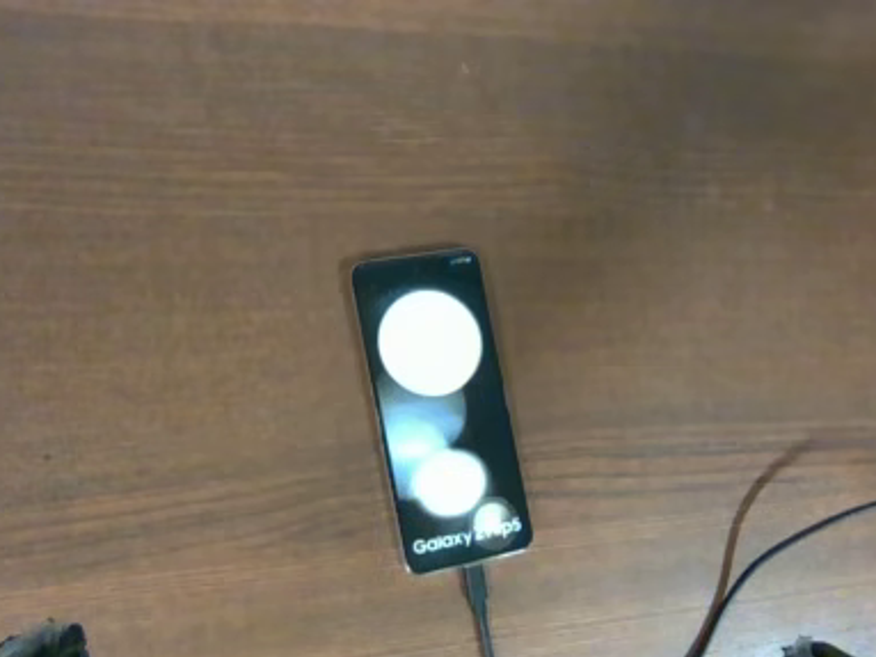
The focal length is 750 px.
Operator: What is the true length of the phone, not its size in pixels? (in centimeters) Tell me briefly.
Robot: Around 16.7 centimetres, longest side.
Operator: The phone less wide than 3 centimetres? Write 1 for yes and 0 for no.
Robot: 0
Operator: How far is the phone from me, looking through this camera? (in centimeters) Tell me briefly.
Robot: That's 39.6 centimetres.
